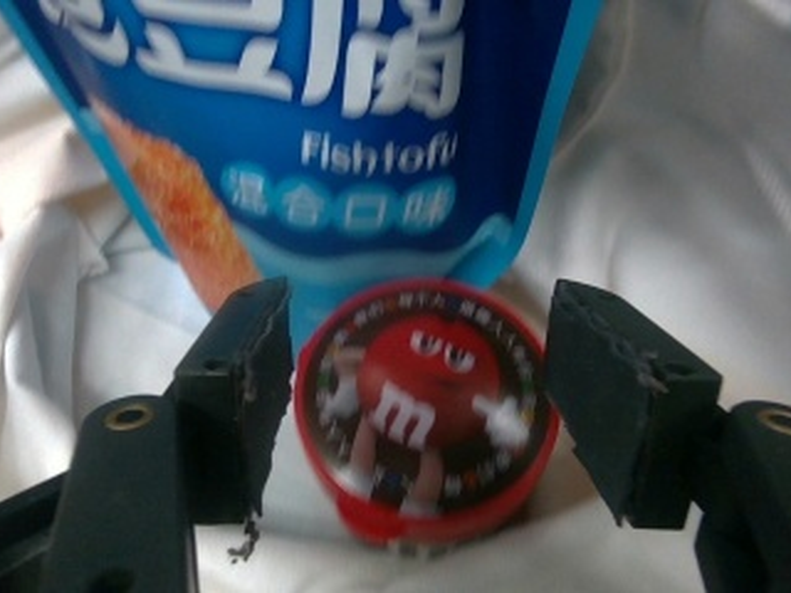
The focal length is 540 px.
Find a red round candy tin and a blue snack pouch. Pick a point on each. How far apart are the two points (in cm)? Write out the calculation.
Red round candy tin: at (428, 418), depth ≈ 12.4 cm
Blue snack pouch: at (320, 134), depth ≈ 11.8 cm
Offset in the image plane ≈ 6.8 cm
Depth offset = 12.4 - 11.8 = 0.6 cm
Straight-line distance = √(offset in the image plane² + depth offset²) = √(6.8² + 0.6²) = 6.8 cm
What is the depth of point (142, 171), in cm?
15.5
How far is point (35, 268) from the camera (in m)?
0.21
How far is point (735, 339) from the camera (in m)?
0.13
